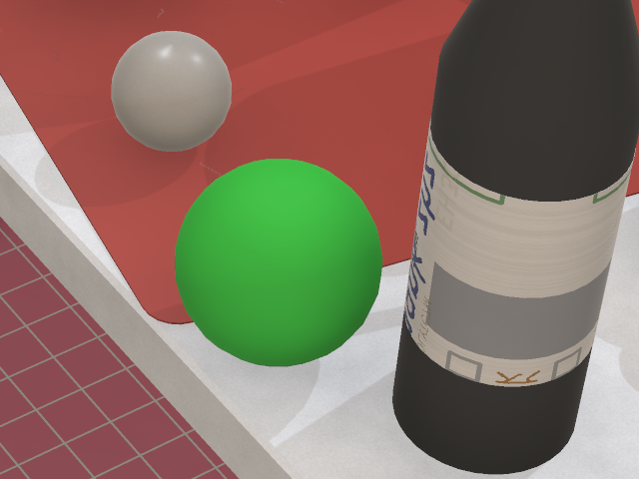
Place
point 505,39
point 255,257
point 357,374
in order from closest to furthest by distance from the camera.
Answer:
point 505,39, point 255,257, point 357,374

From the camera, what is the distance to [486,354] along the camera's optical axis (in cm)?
69.6

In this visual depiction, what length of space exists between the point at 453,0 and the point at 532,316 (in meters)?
0.257

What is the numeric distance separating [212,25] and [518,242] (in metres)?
0.259

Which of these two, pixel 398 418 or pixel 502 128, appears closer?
pixel 502 128

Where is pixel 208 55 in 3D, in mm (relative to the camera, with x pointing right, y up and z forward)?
(-39, 64, 813)

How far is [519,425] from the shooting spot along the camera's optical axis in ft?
2.351

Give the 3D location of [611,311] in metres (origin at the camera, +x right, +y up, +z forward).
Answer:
(0.099, -0.025, 0.790)

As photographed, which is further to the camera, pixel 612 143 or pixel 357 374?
pixel 357 374

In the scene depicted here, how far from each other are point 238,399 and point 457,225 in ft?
0.377

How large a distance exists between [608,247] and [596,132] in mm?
55

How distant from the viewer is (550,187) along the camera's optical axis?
2.132 feet

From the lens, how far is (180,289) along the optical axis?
29.02 inches

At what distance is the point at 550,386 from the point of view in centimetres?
70.9

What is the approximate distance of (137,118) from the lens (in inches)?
31.85

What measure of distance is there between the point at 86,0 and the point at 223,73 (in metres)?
0.103

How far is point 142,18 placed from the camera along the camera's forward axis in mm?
890

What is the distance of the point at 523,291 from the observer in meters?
0.677

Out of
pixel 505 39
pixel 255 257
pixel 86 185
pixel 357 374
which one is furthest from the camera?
pixel 86 185

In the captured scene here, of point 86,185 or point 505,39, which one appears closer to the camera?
point 505,39

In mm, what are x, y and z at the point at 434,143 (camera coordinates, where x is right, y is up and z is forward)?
(33, 28, 668)

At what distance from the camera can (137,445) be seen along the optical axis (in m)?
1.647

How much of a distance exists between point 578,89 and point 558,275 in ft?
0.218
